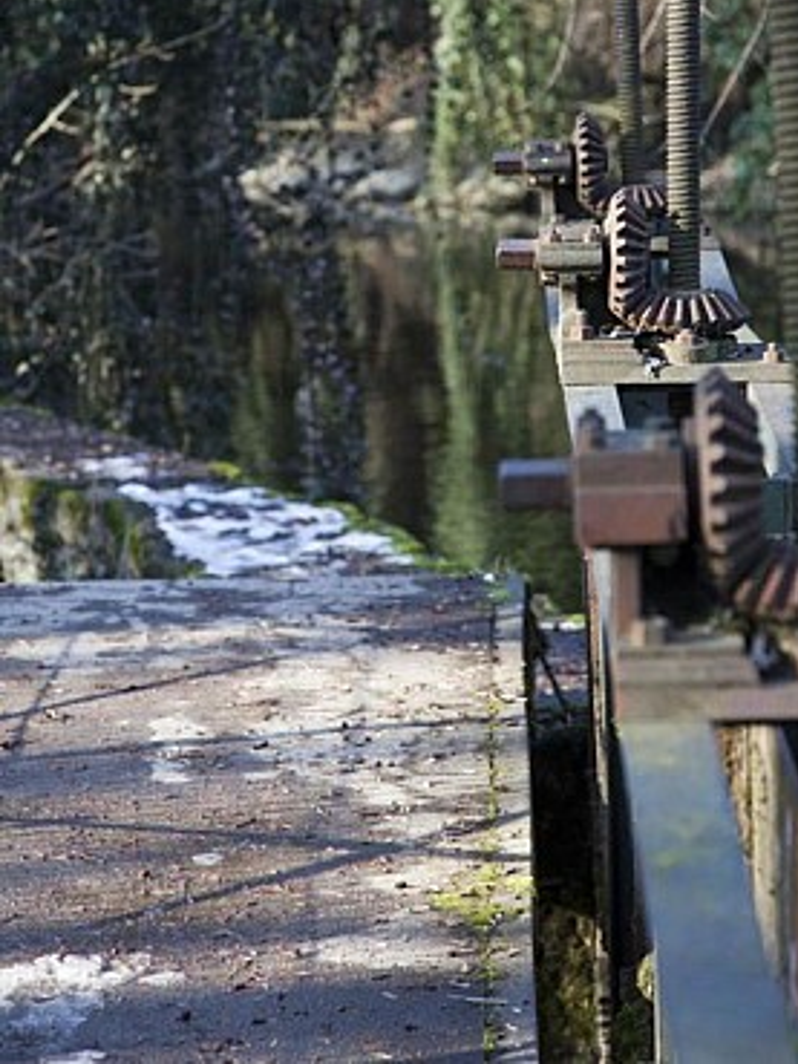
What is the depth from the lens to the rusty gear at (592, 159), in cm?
950.4
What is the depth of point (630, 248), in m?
7.768
